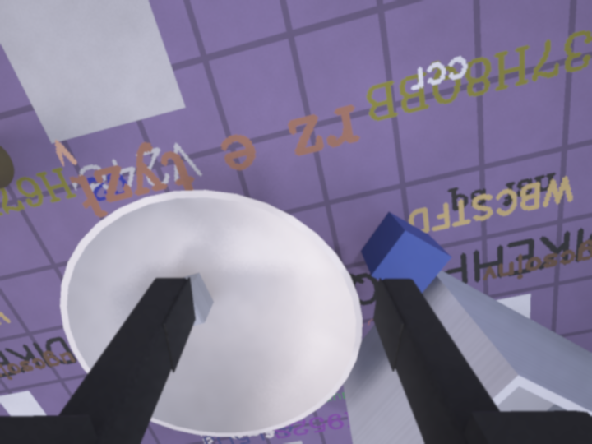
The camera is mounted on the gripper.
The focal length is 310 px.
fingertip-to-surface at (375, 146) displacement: right 47 mm, up 40 mm, forward 75 mm
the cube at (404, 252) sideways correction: right 58 mm
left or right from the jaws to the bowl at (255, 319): left
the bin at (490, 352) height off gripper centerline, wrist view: down 27 mm
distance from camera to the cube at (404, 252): 152 mm
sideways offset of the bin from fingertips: right 80 mm
